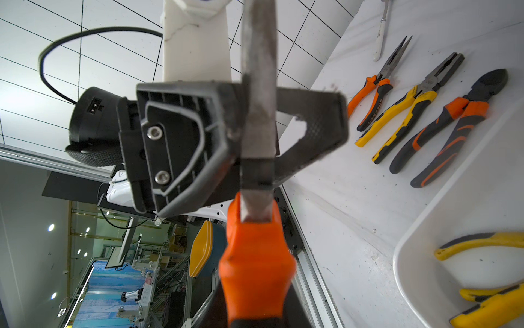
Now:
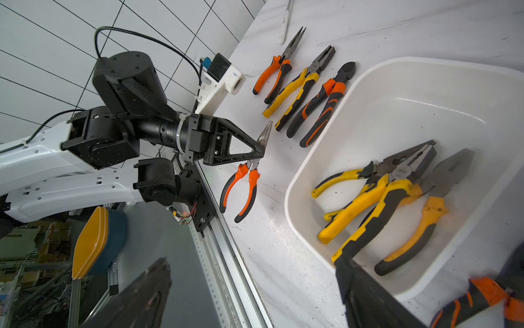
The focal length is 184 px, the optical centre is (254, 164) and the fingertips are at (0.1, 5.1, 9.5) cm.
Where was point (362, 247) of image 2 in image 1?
out of view
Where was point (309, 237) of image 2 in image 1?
[433, 319]
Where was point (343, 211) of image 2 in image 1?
[500, 297]
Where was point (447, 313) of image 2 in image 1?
out of view
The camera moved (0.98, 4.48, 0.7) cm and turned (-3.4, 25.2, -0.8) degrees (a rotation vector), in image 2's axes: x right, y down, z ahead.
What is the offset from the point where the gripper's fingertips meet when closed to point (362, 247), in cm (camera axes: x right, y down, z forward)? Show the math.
In image 1: out of view, so can't triangulate
Estimated depth ≈ 20.5 cm
Right of the camera ≈ 12.2 cm
Down from the camera ≈ 8.6 cm
From the fingertips = (right, down, depth) − fingertips = (12.2, 8.6, 20.5) − (0.1, 5.1, 9.5) = (12.1, 3.5, 11.0) cm
Between the fingers? no
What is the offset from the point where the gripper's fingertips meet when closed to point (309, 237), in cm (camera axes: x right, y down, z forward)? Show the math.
In image 1: (433, 319)
Lens distortion: small, but non-square pixels can throw off triangulation
Estimated depth ≈ 24.5 cm
Right of the camera ≈ 7.4 cm
Down from the camera ≈ 9.2 cm
From the fingertips = (right, down, depth) − fingertips = (7.4, 9.2, 24.5) − (0.1, 5.1, 9.5) = (7.3, 4.1, 15.0) cm
Between the fingers? no
